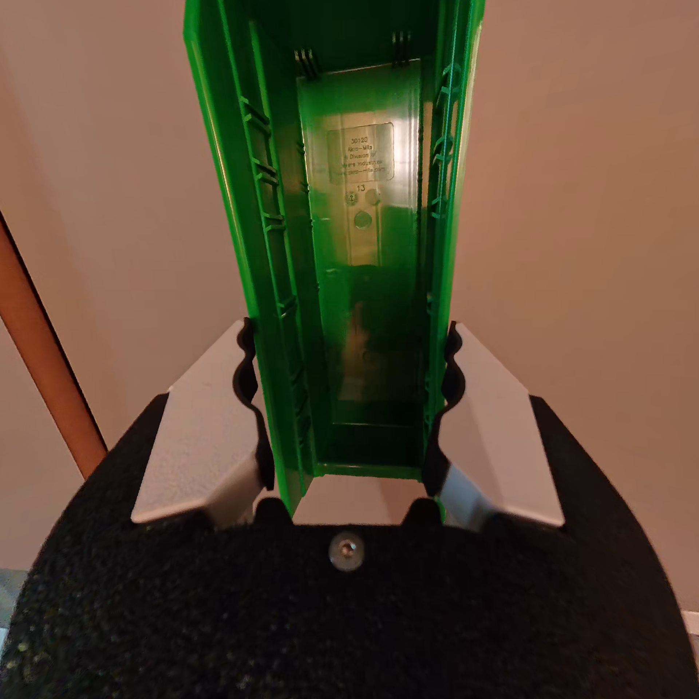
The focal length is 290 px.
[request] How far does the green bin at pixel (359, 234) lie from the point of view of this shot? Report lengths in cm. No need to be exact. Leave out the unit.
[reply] 19
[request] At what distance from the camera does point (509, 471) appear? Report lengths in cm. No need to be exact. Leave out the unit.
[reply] 7
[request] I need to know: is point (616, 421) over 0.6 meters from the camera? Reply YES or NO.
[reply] NO.
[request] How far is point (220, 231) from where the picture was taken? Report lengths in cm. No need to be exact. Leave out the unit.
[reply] 23
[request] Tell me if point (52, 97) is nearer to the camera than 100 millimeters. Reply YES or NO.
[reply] NO.
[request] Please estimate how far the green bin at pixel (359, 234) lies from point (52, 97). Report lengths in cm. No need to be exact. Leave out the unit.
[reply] 24
